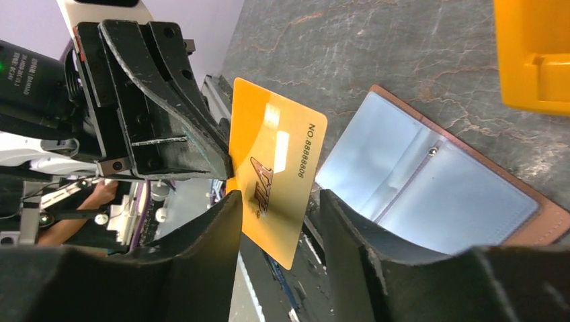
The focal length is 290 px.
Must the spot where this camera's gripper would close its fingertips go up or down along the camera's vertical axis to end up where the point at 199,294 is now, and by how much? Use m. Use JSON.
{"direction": "down", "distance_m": 0.017}

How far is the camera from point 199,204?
0.58 metres

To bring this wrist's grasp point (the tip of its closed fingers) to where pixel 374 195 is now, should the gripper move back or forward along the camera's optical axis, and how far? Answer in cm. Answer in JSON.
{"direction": "forward", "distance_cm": 7.8}

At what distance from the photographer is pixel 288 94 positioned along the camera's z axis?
1.219ft

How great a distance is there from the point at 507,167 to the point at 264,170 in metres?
0.14

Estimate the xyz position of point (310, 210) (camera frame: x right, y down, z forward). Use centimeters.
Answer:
(2.9, 5.1, 30.5)

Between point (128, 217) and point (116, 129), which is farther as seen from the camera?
point (128, 217)

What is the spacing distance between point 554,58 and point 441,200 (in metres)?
0.10

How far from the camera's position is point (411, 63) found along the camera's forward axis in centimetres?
22.6

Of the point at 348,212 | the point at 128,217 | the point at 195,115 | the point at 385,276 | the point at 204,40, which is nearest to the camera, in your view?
the point at 385,276

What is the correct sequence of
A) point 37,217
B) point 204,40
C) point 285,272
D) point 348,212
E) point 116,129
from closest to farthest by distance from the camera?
1. point 348,212
2. point 116,129
3. point 285,272
4. point 204,40
5. point 37,217

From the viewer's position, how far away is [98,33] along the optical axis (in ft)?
0.58

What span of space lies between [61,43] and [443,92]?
65.4cm

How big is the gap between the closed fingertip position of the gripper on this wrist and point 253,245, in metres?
0.24

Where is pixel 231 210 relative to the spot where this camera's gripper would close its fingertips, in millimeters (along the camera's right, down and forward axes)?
(-20, 2, -33)

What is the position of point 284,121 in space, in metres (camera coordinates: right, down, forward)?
(0.000, -0.017, 0.122)

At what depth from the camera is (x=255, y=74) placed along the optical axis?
1.524 ft

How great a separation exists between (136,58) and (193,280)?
0.509ft

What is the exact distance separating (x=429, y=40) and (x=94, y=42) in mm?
230

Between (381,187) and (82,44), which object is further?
(381,187)

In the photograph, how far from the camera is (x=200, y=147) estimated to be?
6.31 inches

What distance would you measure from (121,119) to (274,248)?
128mm

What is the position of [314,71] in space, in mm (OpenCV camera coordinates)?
(35, -104, 333)

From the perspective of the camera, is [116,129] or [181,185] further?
[181,185]

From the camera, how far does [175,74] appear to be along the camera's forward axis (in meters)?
0.18

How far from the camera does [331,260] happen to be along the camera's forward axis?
0.12 metres

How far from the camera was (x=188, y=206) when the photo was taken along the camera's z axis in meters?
0.64
